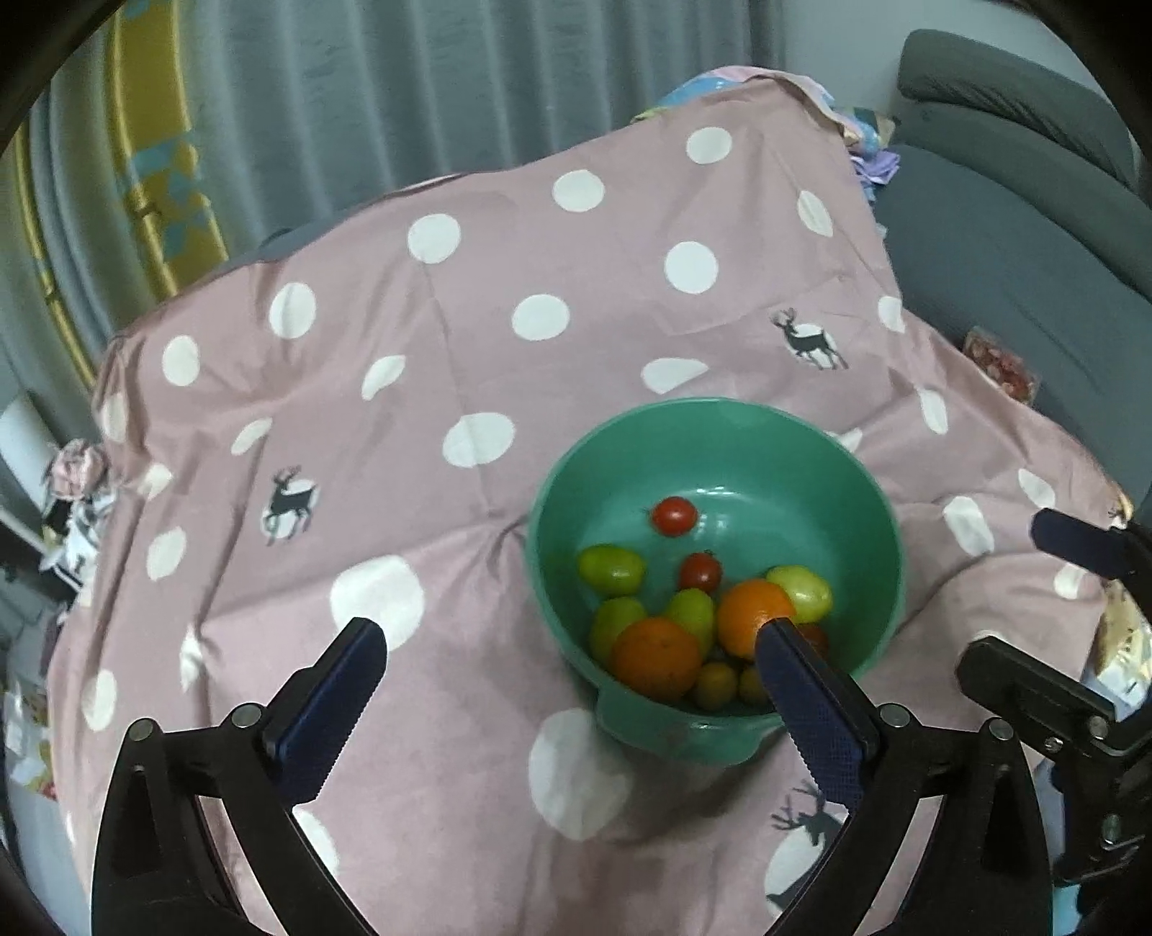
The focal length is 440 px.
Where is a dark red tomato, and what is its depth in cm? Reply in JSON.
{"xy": [674, 515], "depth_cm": 29.0}
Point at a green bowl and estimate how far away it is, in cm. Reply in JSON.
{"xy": [777, 492], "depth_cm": 29.0}
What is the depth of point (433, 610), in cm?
28.2
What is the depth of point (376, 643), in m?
0.10
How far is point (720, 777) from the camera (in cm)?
18.8
